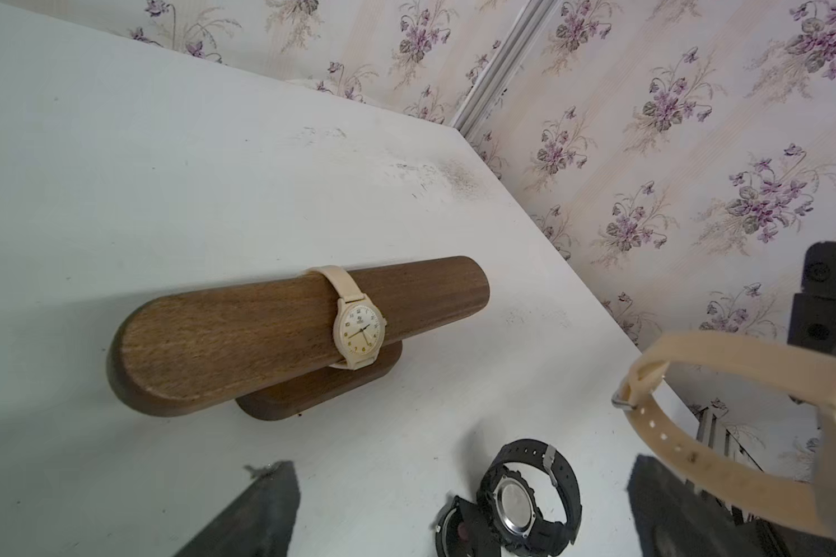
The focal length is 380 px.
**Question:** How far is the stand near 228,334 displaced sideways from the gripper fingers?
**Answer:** left: 112 mm

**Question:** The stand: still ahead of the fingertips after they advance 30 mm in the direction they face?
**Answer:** yep

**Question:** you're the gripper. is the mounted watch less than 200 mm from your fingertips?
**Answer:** yep

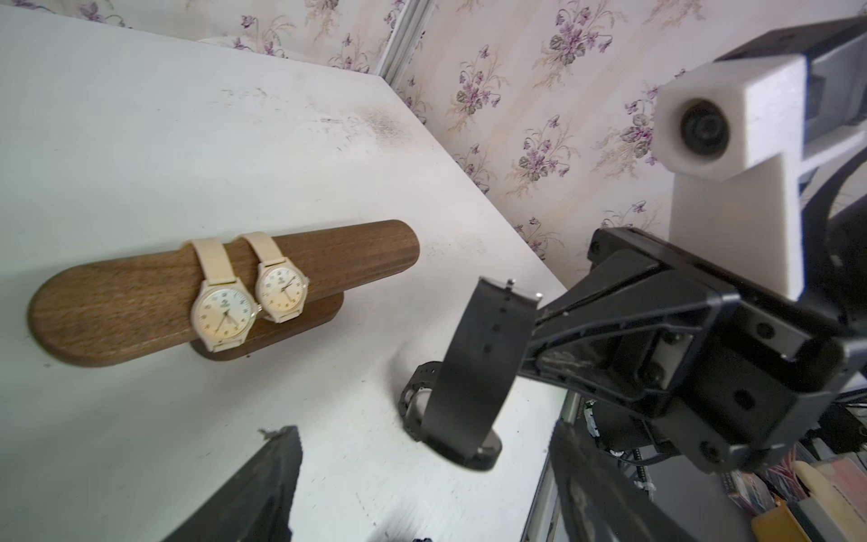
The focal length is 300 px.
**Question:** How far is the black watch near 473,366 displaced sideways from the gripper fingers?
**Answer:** right: 15 mm

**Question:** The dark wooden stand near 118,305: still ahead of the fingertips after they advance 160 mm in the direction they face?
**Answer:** nope

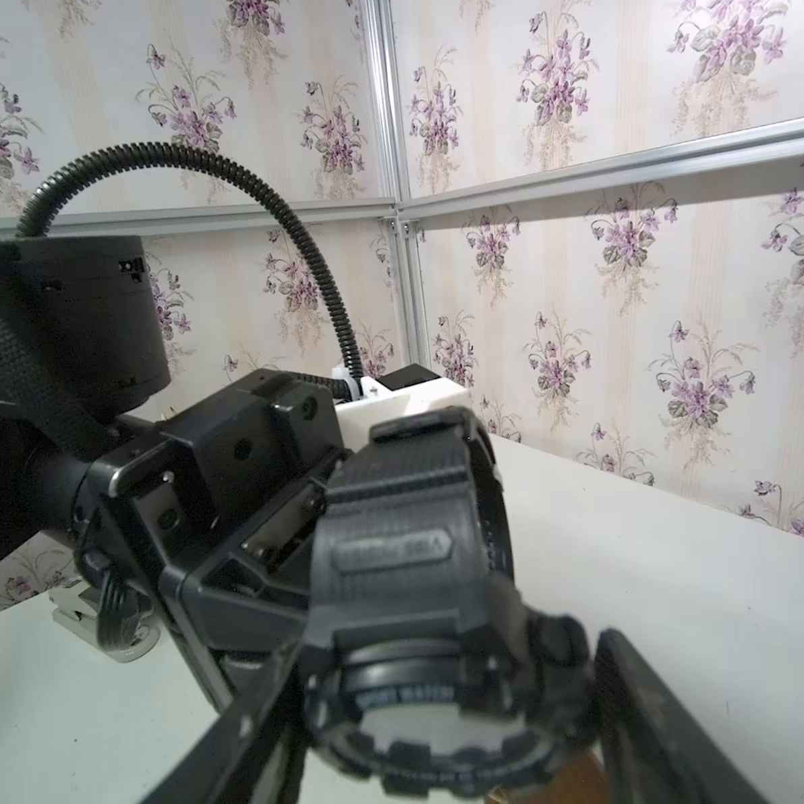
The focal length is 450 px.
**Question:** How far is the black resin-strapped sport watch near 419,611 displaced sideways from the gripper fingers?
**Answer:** left: 5 mm

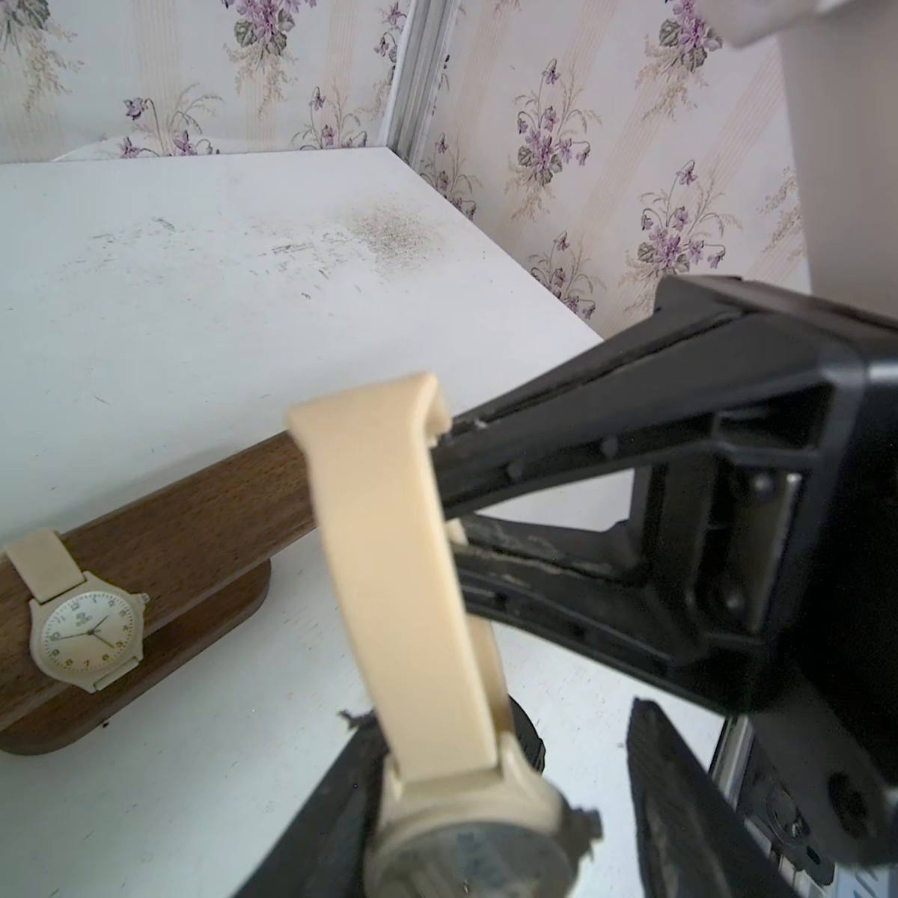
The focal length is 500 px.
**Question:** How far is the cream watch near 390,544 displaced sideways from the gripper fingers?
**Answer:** left: 15 mm

